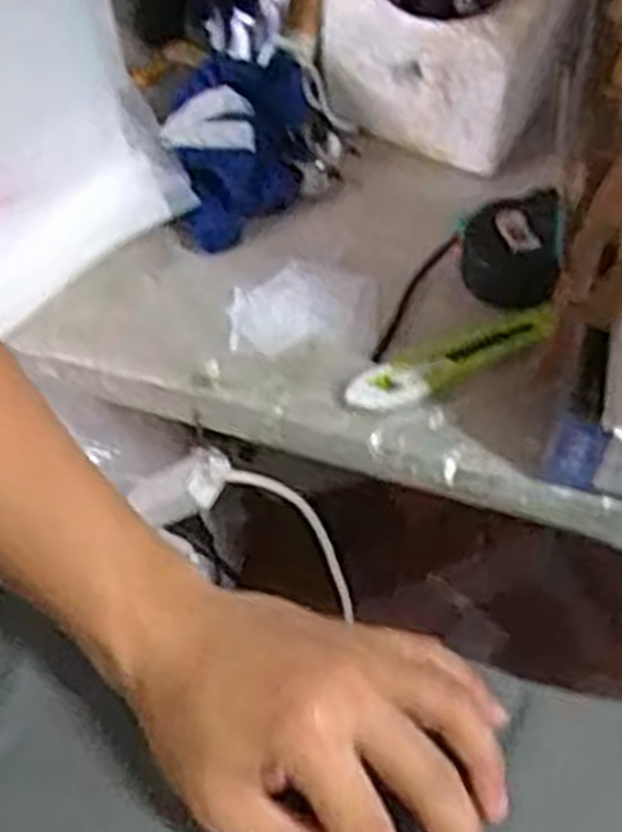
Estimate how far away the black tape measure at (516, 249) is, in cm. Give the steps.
Edges: (510, 196), (510, 311)
Physical size: about 7.7 cm
Size in pixels = 311 - 196 = 115 px
Focal length: about 1050 px
Distance from the camera = focal length * physical size / size in pixels = 1050 * 7.7 / 115 = 70.3 cm
